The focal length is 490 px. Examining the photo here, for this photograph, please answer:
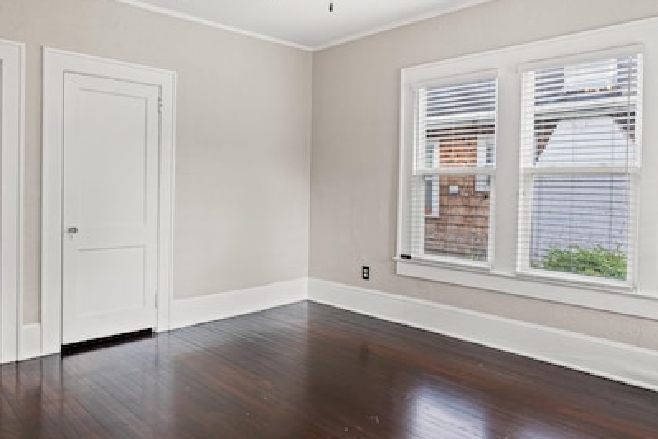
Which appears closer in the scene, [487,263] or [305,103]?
[487,263]

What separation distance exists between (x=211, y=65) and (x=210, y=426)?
3247 millimetres

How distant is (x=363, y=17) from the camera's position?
4.52 meters

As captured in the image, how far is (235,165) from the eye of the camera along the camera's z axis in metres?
4.85

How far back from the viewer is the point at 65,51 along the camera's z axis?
3.48m

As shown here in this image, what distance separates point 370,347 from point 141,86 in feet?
9.51

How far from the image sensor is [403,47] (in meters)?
4.73

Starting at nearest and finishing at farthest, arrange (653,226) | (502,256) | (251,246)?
(653,226) → (502,256) → (251,246)

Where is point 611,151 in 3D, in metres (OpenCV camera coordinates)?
(1.91, -0.48, 3.71)

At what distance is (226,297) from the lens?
15.9ft

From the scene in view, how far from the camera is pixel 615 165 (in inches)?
145

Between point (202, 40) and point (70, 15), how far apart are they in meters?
1.25

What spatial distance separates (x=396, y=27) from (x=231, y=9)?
5.20 ft

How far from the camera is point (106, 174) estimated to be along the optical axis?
12.6ft

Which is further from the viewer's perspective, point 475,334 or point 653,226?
point 475,334

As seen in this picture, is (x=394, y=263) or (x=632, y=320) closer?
(x=632, y=320)

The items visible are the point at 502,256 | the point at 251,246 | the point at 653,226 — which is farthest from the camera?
the point at 251,246

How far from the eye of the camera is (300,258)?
5.59 meters

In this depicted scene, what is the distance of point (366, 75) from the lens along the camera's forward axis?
5.02 meters

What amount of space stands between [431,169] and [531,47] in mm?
1256

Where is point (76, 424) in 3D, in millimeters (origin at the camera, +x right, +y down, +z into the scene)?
(-1378, 1117, 2573)

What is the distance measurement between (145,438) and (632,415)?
2.78 metres

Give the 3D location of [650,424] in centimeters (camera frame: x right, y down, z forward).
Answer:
(176, 114, 310)
